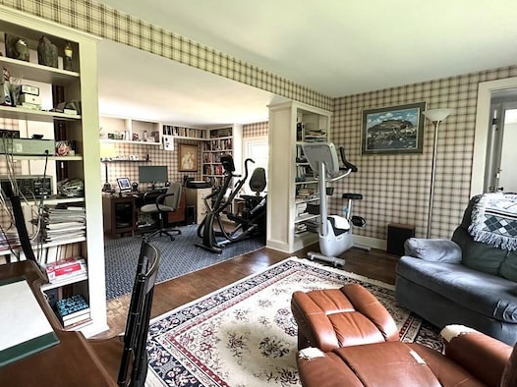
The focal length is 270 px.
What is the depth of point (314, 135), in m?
4.293
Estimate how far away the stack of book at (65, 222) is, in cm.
186.8
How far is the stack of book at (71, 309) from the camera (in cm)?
199.0
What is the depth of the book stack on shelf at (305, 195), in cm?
419.9
